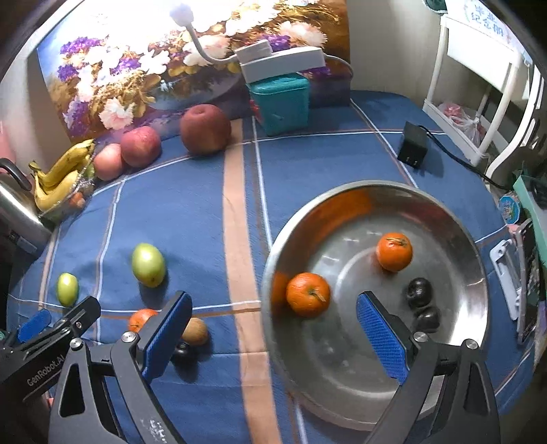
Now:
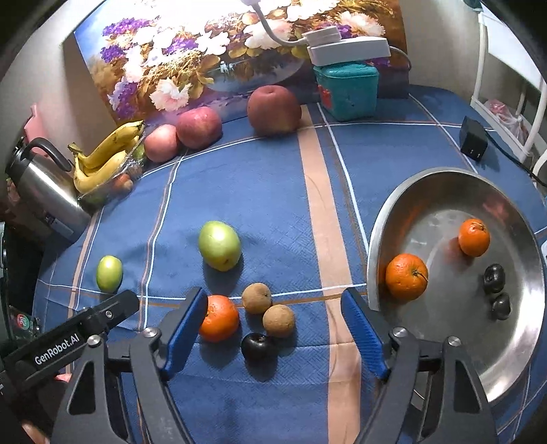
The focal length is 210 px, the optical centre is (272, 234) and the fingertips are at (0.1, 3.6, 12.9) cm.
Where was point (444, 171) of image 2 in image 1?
[364, 185]
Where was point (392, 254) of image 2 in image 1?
[296, 272]
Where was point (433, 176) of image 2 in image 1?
[351, 191]
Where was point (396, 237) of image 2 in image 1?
[304, 254]
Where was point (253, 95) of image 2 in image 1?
[185, 116]
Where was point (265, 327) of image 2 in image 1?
[182, 337]
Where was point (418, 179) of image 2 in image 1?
[331, 195]
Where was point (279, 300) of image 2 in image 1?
[197, 313]
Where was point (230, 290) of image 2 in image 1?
[158, 304]
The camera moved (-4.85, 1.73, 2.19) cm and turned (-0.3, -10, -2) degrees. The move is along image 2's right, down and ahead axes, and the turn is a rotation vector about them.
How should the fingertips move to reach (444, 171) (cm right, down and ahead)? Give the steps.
In image 1: (364, 185)
Lens distortion: too large to triangulate
Estimated depth: about 15.1 cm
Right of the camera: about 17.4 cm
Down from the camera: about -6.4 cm
Offset = (right, down, depth) - fingertips = (17.4, -6.4, 15.1) - (0.1, 3.6, 12.9) = (17.3, -10.0, 2.2) cm
Between the fingers? no
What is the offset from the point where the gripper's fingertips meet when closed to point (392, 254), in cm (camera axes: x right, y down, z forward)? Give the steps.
In image 1: (296, 272)
Lens distortion: too large to triangulate
Estimated depth: about 15.4 cm
Right of the camera: about 10.1 cm
Down from the camera: about 1.6 cm
Offset = (right, down, depth) - fingertips = (10.1, 1.6, 15.4) - (0.1, 3.6, 12.9) = (10.0, -2.0, 2.5) cm
Between the fingers? no
